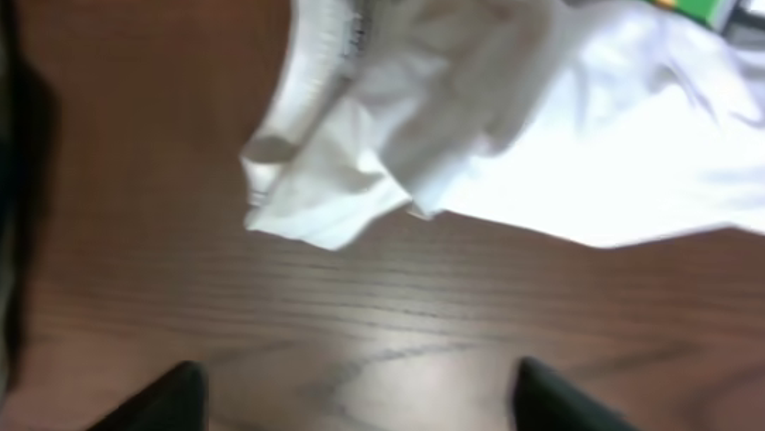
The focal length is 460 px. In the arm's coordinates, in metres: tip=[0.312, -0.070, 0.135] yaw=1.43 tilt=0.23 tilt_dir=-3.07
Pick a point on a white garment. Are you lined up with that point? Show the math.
White garment: at (345, 163)
Spot straight below the gripper: (359, 233)
Error right in the picture ≈ -0.006 m
Error up in the picture ≈ 0.034 m
Picture right, in the arm's axes = (cos(yaw), sin(yaw)) = (cos(1.43), sin(1.43)) = (0.140, 0.990)
Picture up, in the arm's axes = (-sin(yaw), cos(yaw)) = (-0.990, 0.140)
Move = error right × picture right + error up × picture up = -0.006 × (0.140, 0.990) + 0.034 × (-0.990, 0.140) = (-0.035, -0.001) m
New position = tip + move = (0.312, -0.070) + (-0.035, -0.001) = (0.277, -0.071) m
Distance to move = √((-0.035)² + (-0.001)²) = 0.035 m
Lined up (within 0.02 m)? 0.035 ≥ 0.02, so no
